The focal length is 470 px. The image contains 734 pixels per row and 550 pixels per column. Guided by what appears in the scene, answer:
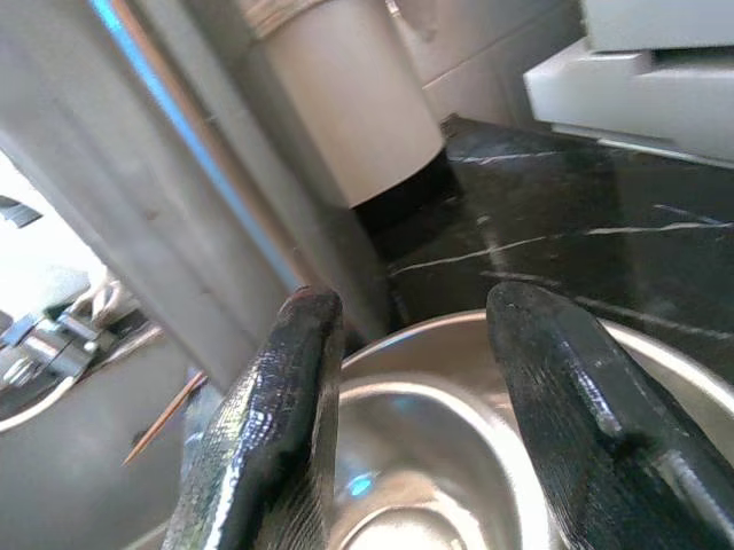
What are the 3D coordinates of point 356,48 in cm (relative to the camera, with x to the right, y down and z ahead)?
(-0.8, -16.7, 35.0)

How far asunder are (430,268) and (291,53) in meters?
0.18

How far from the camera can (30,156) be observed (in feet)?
0.69

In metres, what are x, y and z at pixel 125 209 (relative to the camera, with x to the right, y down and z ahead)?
(-0.114, -0.028, 0.218)

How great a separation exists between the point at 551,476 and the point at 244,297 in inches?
7.71

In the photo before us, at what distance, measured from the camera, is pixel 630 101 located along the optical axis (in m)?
0.35

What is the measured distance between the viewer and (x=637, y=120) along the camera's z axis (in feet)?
1.17

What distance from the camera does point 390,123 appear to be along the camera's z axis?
0.38 meters

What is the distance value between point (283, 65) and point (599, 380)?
1.052ft

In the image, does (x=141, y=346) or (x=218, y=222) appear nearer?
(x=218, y=222)

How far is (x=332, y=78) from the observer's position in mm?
346

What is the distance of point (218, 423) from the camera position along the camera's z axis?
0.06m

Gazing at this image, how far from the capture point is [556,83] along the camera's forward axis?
41.9 centimetres

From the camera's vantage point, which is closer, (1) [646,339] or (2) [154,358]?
(1) [646,339]

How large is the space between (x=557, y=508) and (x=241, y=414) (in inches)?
2.02

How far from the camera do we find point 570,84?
1.324ft
